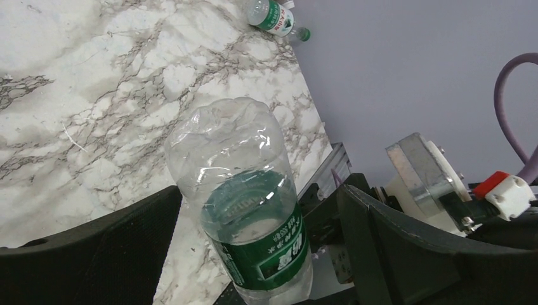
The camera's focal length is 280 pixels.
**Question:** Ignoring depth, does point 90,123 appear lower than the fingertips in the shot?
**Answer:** no

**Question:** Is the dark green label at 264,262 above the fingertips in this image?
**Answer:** no

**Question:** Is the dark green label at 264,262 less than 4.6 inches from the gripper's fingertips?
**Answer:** yes

